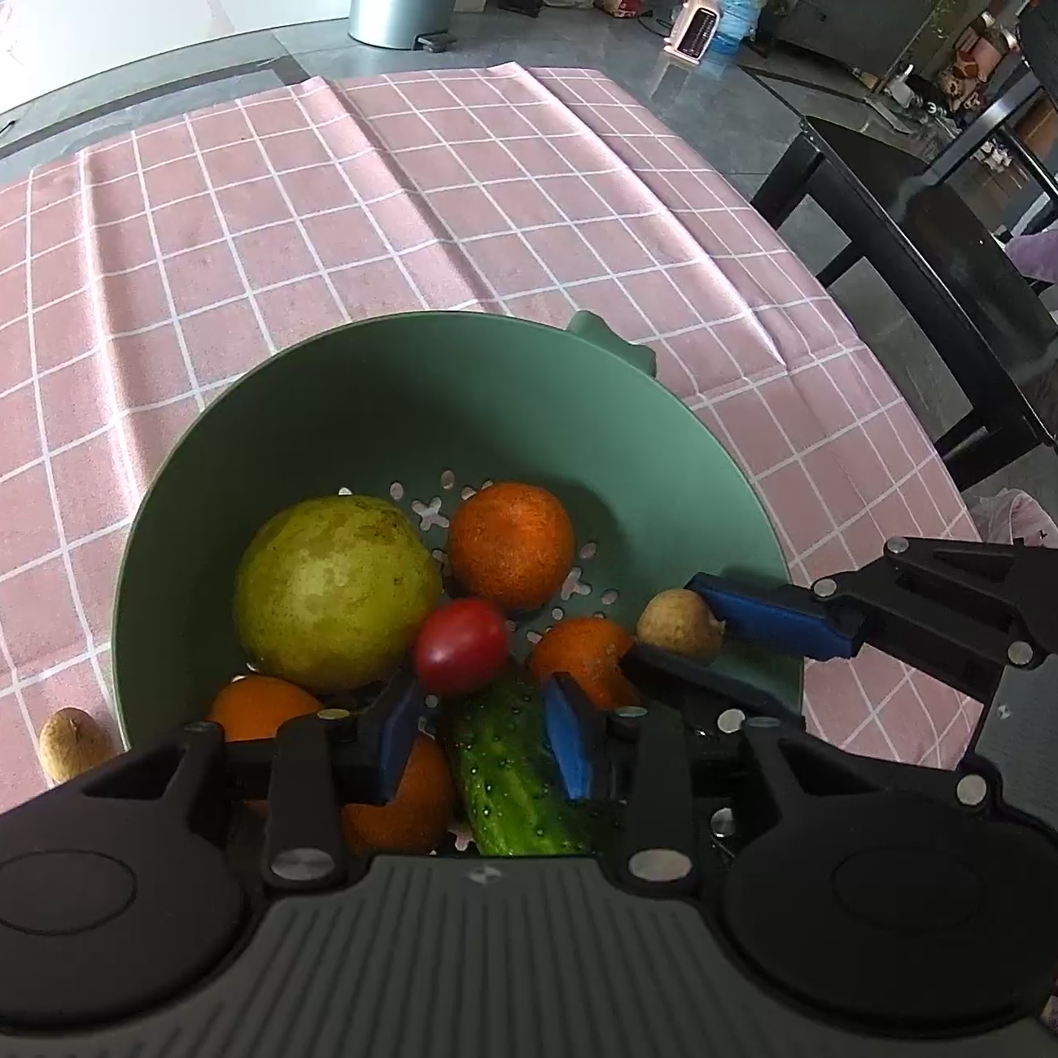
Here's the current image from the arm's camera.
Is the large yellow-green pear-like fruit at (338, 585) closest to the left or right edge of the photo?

left

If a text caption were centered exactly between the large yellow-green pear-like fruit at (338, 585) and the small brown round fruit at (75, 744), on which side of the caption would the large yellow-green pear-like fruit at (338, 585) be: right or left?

right

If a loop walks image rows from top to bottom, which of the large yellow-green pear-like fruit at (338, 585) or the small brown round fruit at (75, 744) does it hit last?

the small brown round fruit

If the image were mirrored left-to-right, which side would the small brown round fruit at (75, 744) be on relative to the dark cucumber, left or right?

right

